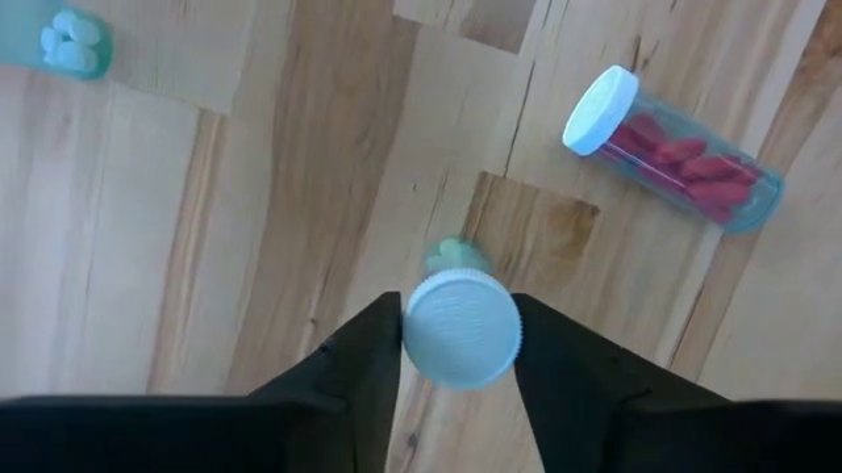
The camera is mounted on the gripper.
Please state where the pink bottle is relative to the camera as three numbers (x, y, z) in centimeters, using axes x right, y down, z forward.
8.0, -2.9, 13.5
